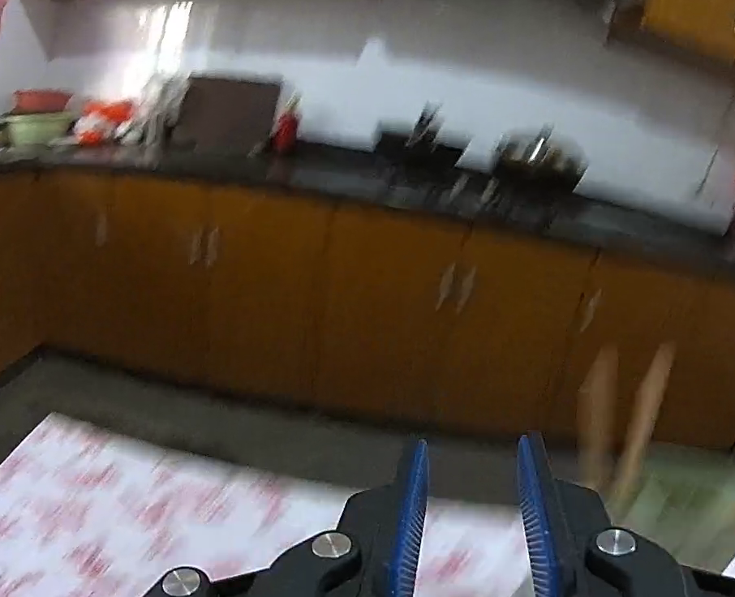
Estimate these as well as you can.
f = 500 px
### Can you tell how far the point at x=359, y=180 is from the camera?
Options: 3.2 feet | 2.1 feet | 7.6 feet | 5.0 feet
5.0 feet

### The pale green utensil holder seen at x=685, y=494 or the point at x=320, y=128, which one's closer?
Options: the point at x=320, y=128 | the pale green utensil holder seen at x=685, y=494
the pale green utensil holder seen at x=685, y=494

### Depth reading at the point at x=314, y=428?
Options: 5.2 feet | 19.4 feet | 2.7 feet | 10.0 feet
5.2 feet

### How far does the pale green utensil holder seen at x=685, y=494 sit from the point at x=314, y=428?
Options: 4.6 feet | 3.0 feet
4.6 feet

